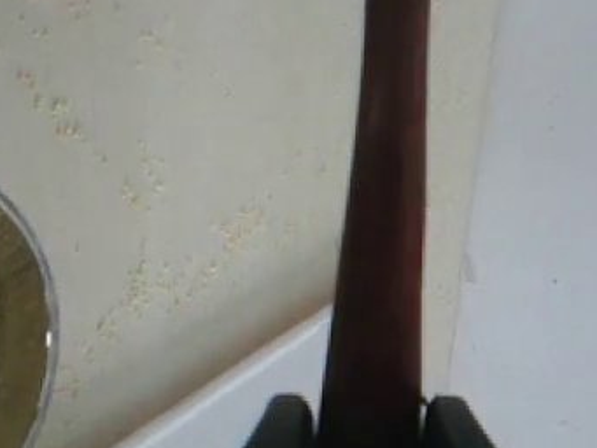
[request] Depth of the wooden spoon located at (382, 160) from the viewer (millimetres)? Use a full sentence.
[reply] The distance from the camera to the wooden spoon located at (382, 160) is 115mm.
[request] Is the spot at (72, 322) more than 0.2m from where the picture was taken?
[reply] yes
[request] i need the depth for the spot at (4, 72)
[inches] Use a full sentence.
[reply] The spot at (4, 72) appears at a camera distance of 10.9in.
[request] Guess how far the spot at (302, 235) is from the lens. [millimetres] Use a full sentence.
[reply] The depth of the spot at (302, 235) is 425mm.
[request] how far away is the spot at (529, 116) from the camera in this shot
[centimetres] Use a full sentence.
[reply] The distance from the camera to the spot at (529, 116) is 51.9cm.
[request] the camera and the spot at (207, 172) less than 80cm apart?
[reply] yes
